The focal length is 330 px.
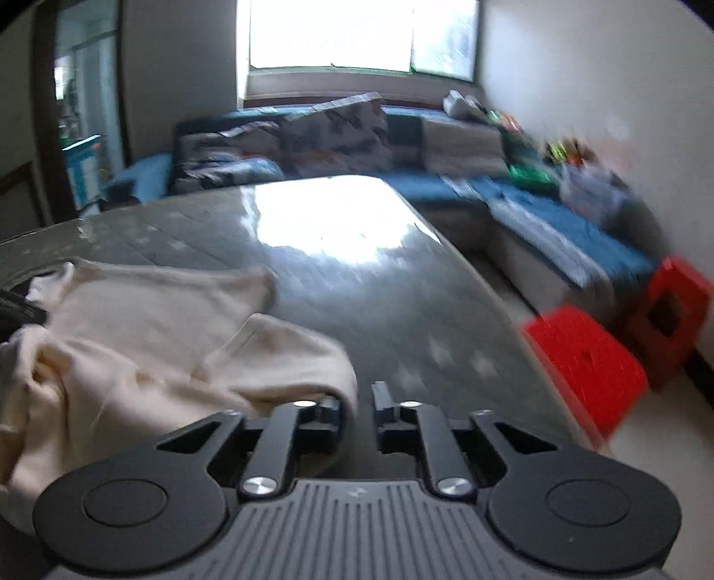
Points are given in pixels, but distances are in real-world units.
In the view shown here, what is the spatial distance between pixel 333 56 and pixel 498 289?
221.1cm

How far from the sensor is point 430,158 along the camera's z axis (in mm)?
1863

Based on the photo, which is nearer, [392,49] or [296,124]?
[296,124]

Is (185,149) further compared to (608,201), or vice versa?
(185,149)

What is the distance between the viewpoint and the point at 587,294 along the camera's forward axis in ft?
3.36

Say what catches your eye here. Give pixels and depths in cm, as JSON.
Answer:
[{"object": "table", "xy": [401, 312], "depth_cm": 28.5}, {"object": "cream garment", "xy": [147, 338], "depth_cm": 23.3}]

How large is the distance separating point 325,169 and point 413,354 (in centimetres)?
168.8

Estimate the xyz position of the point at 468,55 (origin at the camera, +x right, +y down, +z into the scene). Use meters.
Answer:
(0.987, -2.288, 2.178)

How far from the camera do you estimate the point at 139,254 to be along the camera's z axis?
0.35m

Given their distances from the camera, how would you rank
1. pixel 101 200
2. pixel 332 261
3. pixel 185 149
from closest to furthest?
pixel 332 261
pixel 101 200
pixel 185 149

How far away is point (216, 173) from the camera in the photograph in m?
1.46

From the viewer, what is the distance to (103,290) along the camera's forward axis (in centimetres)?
28.5

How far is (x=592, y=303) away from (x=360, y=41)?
8.308ft

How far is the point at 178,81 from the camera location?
4.647 feet

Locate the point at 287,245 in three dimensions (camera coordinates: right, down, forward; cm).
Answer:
(-8.2, -7.7, 37.4)

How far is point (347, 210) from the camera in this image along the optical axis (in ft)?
1.53

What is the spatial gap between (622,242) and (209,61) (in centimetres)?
248.7

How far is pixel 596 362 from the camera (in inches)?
19.83
